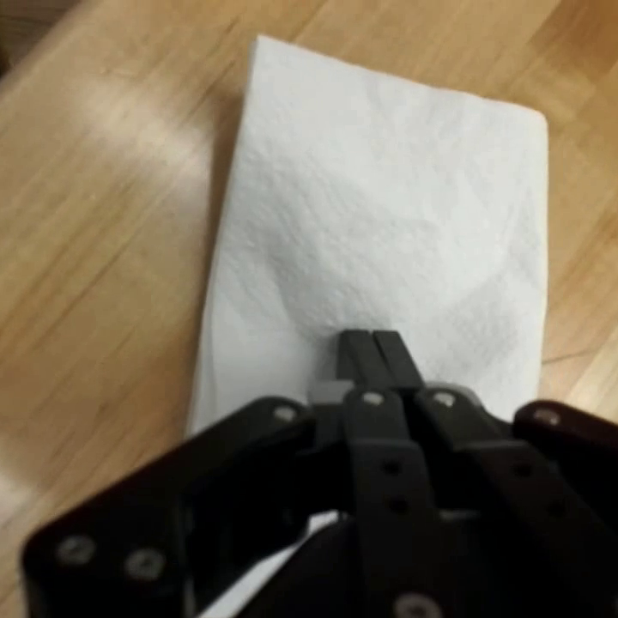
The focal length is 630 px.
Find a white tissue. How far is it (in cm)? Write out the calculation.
Location: (384, 221)
Endpoints: (218, 233), (546, 278)
Apparent size = √((546 − 218)² + (278 − 233)²) = 331 px
Actual size ≈ 9.3 cm
Depth = focal length × actual size ÷ apparent size = 630 × 9.3 ÷ 331 = 17.7 cm
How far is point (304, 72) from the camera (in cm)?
16.1
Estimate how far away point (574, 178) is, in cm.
19.1
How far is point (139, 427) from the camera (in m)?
0.161
